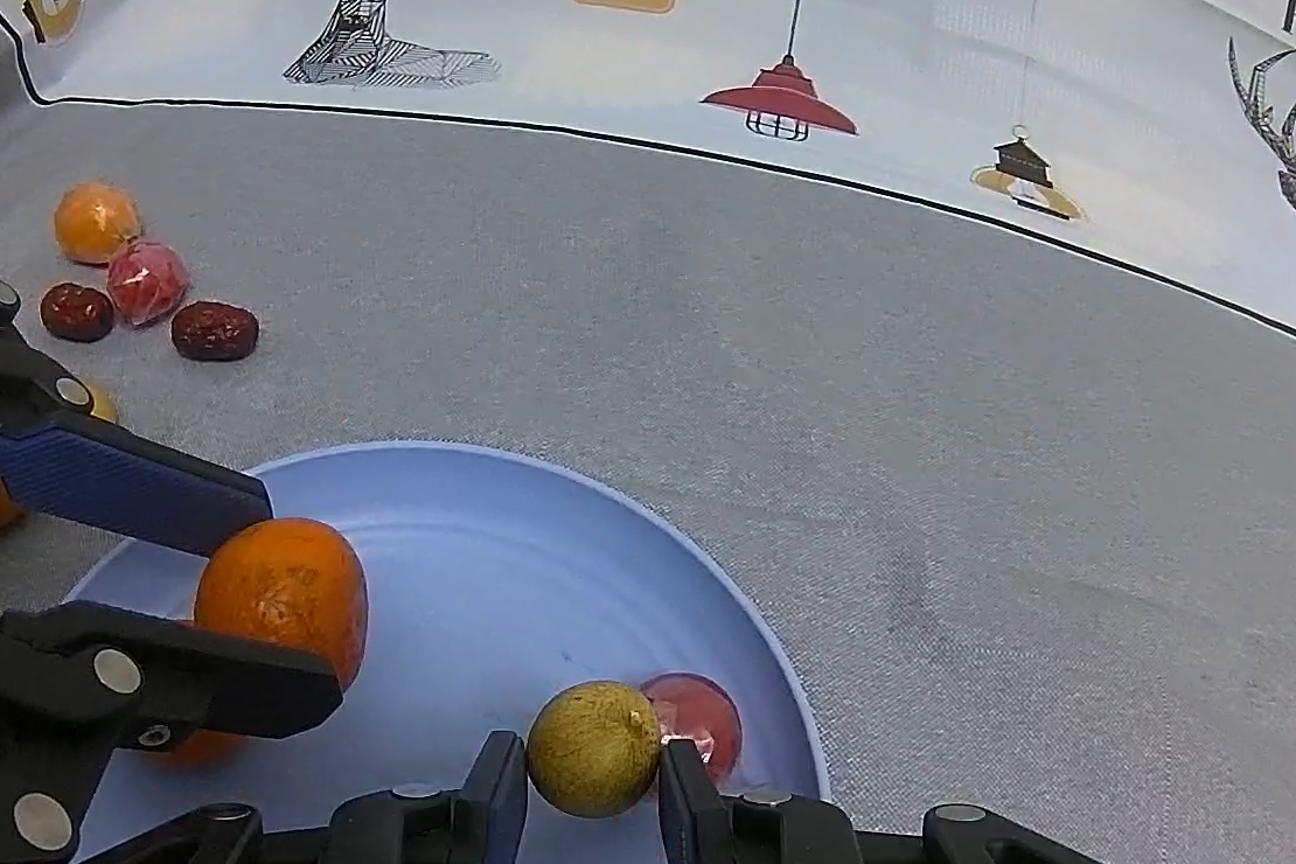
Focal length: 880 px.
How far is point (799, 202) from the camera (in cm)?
36.4
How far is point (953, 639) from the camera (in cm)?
23.7
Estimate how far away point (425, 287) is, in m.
0.317
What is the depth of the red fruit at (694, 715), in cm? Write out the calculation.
Real span ≈ 2.7 cm
Edge pixels: (652, 679), (740, 755)
Apparent span = √((740 - 652)² + (755 - 679)²) = 116 px
Depth = focal length × real span / apparent span = 880 × 2.7 / 116 = 20.5 cm
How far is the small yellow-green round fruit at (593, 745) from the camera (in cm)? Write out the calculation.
Real span ≈ 2.3 cm
Edge pixels: (593, 682), (593, 817)
Apparent span = 817 - 682 = 135 px
Depth = focal length × real span / apparent span = 880 × 2.3 / 135 = 15.0 cm
